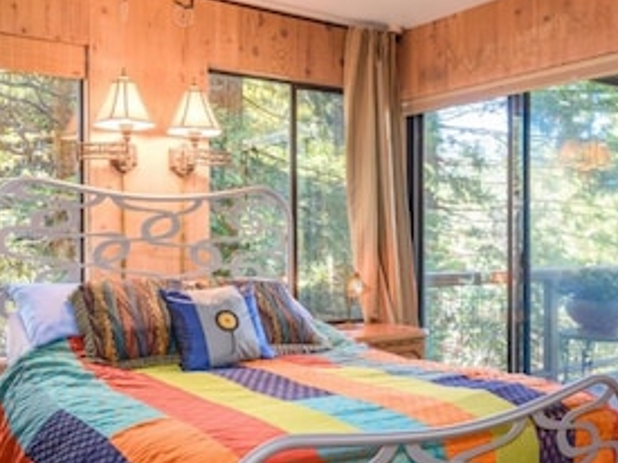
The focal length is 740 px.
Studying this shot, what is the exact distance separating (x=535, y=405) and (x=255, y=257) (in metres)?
2.43

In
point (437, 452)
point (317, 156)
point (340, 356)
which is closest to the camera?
point (437, 452)

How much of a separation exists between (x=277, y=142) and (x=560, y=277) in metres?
1.80

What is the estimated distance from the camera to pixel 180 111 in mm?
3833

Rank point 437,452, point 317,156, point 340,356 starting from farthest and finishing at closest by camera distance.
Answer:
point 317,156 → point 340,356 → point 437,452

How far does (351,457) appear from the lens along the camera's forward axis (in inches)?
68.7

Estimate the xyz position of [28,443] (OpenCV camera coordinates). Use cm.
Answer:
(-88, 68, 245)

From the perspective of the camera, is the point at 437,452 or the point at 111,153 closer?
the point at 437,452

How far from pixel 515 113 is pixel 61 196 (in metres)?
2.46

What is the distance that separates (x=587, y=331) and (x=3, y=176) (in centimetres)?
302

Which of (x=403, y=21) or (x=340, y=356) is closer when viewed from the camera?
(x=340, y=356)

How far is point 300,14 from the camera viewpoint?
438cm

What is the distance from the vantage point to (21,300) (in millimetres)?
3235

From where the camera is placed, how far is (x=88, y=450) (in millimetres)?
2080

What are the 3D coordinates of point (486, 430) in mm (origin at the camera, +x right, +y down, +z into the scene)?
(480, 535, 1938)

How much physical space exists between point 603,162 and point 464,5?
4.09 ft

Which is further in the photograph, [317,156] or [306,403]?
[317,156]

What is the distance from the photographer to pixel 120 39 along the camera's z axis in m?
3.85

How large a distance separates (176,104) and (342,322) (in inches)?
63.0

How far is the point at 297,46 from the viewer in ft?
14.5

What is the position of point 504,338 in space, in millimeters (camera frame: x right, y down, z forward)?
(1150, 624, 4213)

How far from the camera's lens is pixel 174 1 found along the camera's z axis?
3.98m

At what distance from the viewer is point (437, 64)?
14.7ft
